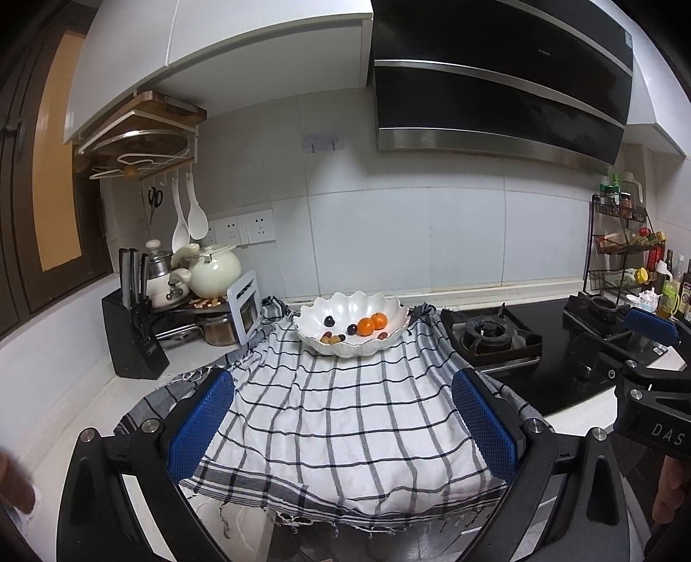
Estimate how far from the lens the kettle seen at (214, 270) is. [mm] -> 625 millimetres
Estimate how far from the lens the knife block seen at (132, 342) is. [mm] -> 479 millimetres
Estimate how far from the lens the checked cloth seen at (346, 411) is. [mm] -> 433 millimetres
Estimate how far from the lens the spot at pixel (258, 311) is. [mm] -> 776 millimetres
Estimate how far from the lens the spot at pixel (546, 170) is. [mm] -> 611 millimetres
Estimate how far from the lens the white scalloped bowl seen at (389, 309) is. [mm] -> 713 millimetres
